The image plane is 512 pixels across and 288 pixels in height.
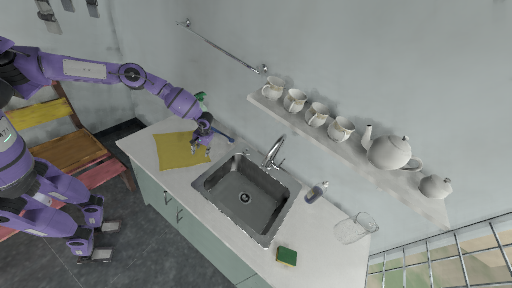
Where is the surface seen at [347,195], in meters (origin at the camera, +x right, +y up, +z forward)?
(0.549, -0.309, 1.091)

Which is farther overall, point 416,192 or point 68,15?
point 68,15

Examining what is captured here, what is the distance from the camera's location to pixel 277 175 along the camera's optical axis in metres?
1.203

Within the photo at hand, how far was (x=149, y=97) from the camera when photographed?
1.806 metres

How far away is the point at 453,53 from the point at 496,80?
0.147 meters

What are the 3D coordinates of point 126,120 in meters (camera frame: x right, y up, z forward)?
(-1.533, 0.278, 2.150)

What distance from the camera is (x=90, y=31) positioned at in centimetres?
142.1

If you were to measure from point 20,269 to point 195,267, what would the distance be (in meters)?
1.130

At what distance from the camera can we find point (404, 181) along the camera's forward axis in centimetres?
73.1

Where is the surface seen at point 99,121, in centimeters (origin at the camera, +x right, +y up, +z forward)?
(-163.3, 23.5, 189.5)

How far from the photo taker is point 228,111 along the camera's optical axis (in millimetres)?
1289

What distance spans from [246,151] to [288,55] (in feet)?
2.132

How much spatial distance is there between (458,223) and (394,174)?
1.447 feet

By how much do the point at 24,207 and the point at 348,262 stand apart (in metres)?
1.531

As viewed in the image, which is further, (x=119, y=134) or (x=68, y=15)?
(x=119, y=134)

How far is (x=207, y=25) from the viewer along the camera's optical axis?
1.030m

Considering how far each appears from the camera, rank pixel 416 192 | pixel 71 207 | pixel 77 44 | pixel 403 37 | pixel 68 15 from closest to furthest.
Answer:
pixel 403 37, pixel 416 192, pixel 68 15, pixel 77 44, pixel 71 207

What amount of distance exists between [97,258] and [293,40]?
1.943 meters

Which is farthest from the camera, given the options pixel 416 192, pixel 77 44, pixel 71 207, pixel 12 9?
pixel 71 207

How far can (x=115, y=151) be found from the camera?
1.955 metres

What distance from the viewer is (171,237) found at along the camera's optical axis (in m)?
1.583

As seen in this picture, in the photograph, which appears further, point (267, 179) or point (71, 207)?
point (71, 207)

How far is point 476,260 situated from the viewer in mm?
6499
